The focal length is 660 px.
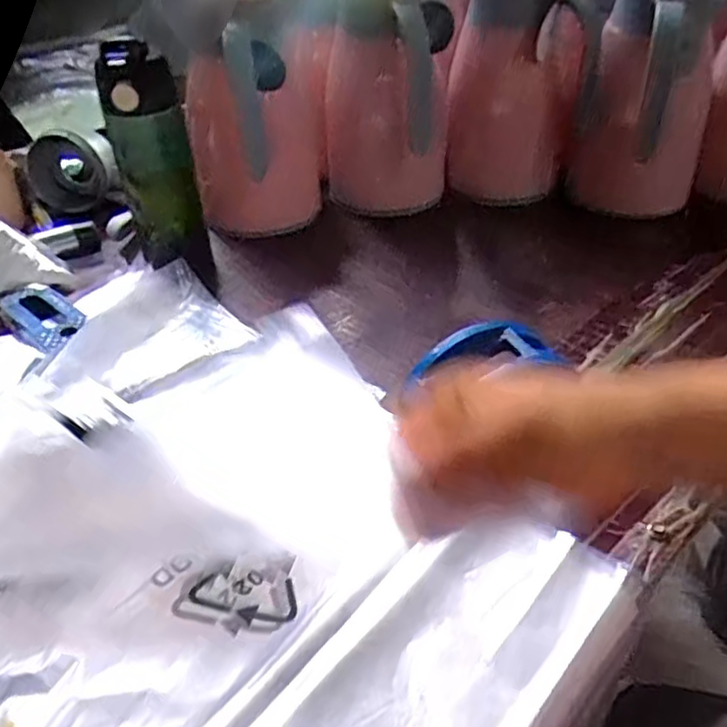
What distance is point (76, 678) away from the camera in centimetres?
34.5

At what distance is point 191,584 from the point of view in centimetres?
38.6

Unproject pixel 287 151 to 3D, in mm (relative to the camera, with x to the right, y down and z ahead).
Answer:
(-85, -237, 739)

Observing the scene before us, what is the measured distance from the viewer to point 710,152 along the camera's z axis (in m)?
0.81

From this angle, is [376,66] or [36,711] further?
[376,66]

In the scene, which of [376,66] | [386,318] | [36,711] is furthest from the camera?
[376,66]

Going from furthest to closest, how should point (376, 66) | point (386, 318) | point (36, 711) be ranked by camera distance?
1. point (376, 66)
2. point (386, 318)
3. point (36, 711)

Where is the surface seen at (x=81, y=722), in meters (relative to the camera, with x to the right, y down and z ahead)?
(-0.140, 0.179, 0.329)

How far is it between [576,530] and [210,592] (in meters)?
0.23

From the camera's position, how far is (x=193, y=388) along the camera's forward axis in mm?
529

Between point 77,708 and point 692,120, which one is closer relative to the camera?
point 77,708

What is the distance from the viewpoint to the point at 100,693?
340 mm

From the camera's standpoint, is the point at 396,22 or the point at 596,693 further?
the point at 396,22

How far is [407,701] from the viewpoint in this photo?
1.101 ft

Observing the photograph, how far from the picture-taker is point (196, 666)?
0.35 metres

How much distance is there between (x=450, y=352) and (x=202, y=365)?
20.5 centimetres

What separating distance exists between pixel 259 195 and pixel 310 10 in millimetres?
216

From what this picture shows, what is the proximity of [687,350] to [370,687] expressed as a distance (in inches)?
16.44

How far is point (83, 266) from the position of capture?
2.281ft

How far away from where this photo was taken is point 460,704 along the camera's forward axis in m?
0.33

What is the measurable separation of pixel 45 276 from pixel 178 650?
44.3cm

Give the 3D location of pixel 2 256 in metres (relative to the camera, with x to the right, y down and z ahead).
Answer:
(-0.350, -0.104, 0.640)

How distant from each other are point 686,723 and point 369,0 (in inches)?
25.94
